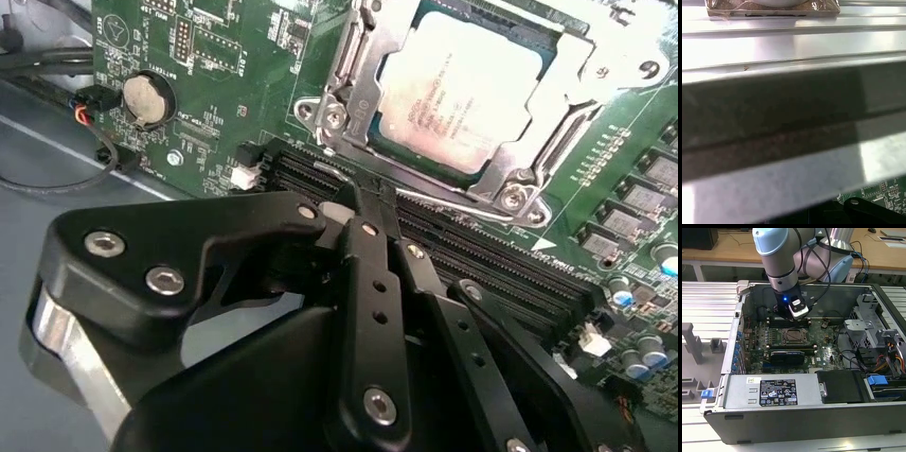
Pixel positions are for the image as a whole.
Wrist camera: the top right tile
(1) How far would I have to move to get from the ribbed metal table at pixel (787, 42) to pixel (815, 48) in a straight line in cm? Round it. Number only.
Solution: 4
(2) Report the depth value at the ribbed metal table at pixel (787, 42). Give it in cm. Round it. Number only.
Solution: 22
(3) Tell me if pixel (814, 44) is nearer to the camera than 40cm. Return a boolean.
Solution: true
(4) How far does the camera sit from pixel (892, 44) in cm? Round it. Number only.
Solution: 26
(5) pixel (843, 45) further from lens than pixel (724, 54)
Return a boolean.
Solution: true
(6) What's the distance from my viewpoint to pixel (815, 48) in cm? Round it. Number only.
Solution: 23
